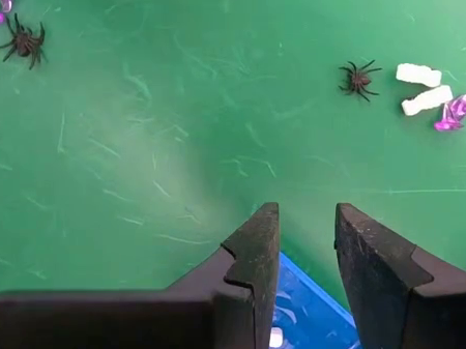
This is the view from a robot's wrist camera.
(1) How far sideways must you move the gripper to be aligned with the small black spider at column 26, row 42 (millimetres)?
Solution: 182 mm left
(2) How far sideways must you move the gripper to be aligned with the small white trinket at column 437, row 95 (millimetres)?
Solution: 104 mm right
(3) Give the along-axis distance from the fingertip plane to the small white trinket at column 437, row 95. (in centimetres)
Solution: 15.8 cm
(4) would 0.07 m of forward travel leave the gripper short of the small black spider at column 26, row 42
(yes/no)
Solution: yes
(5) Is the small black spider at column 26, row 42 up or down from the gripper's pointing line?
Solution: up
